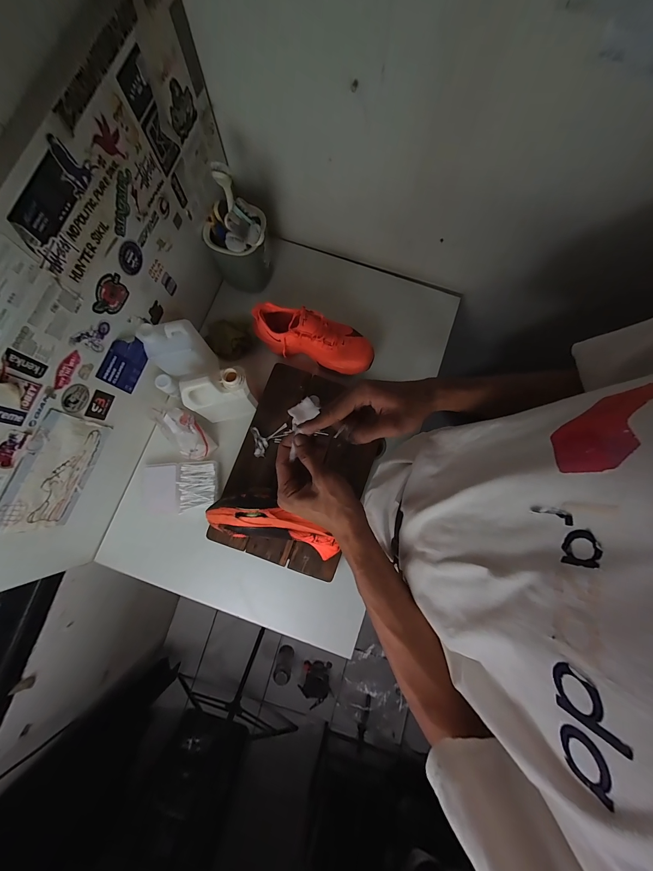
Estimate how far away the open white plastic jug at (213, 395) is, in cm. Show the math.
Opposite edges: (183, 405), (248, 386)
True size across the line of sight ≈ 14.1 cm
Size in pixels = √((248 − 183)² + (405 − 386)²) = 68 px
Focal length ≈ 310 px
Depth = focal length × true size / size in pixels = 310 × 14.1 / 68 = 64.3 cm
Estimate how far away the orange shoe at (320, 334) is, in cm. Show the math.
Opposite edges: (253, 319), (374, 355)
True size across the line of sight ≈ 29.0 cm
Size in pixels = √((374 − 253)² + (355 − 319)²) = 126 px
Depth = focal length × true size / size in pixels = 310 × 29.0 / 126 = 71.3 cm
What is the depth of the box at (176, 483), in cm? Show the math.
Opposite edges: (142, 491), (218, 486)
True size across the line of sight ≈ 17.1 cm
Size in pixels = √((218 − 142)² + (491 − 486)²) = 76 px
Depth = focal length × true size / size in pixels = 310 × 17.1 / 76 = 69.8 cm
